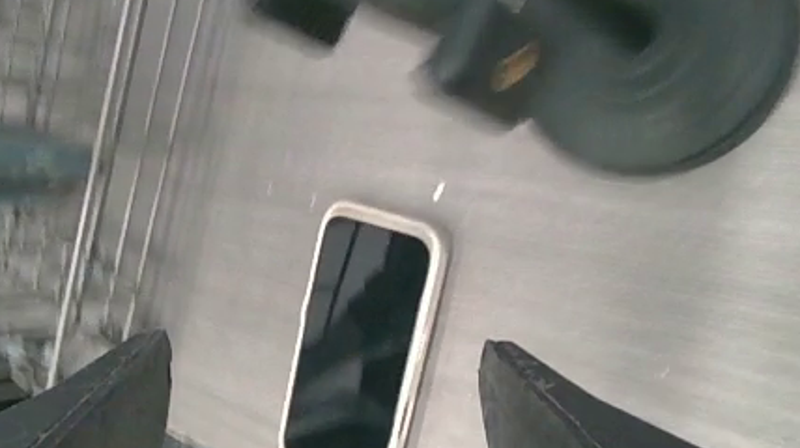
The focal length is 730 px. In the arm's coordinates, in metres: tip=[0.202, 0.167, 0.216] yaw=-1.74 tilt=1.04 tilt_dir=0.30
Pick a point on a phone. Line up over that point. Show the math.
Phone: at (376, 280)
Where the gripper would land: (622, 312)
Error right in the picture ≈ -0.121 m
Error up in the picture ≈ 0.012 m
Picture right, in the arm's axes = (cos(yaw), sin(yaw)) = (cos(-1.74), sin(-1.74)) = (-0.168, -0.986)
Picture up, in the arm's axes = (-sin(yaw), cos(yaw)) = (0.986, -0.168)
Move = error right × picture right + error up × picture up = -0.121 × (-0.168, -0.986) + 0.012 × (0.986, -0.168) = (0.032, 0.117) m
Target = tip + move = (0.202, 0.167) + (0.032, 0.117) = (0.234, 0.284) m
Distance to move = √(0.032² + 0.117²) = 0.121 m
Lined up before the move (within 0.02 m)? 0.121 ≥ 0.02, so no
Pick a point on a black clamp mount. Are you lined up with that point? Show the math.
Black clamp mount: at (642, 38)
Where the gripper would land: (622, 312)
Error right in the picture ≈ 0.015 m
Error up in the picture ≈ 0.107 m
Picture right, in the arm's axes = (cos(yaw), sin(yaw)) = (cos(-1.74), sin(-1.74)) = (-0.168, -0.986)
Picture up, in the arm's axes = (-sin(yaw), cos(yaw)) = (0.986, -0.168)
Move = error right × picture right + error up × picture up = 0.015 × (-0.168, -0.986) + 0.107 × (0.986, -0.168) = (0.103, -0.033) m
Target = tip + move = (0.202, 0.167) + (0.103, -0.033) = (0.305, 0.134) m
Distance to move = √(0.103² + (-0.033)²) = 0.108 m
Lined up (within 0.02 m)? 0.108 ≥ 0.02, so no
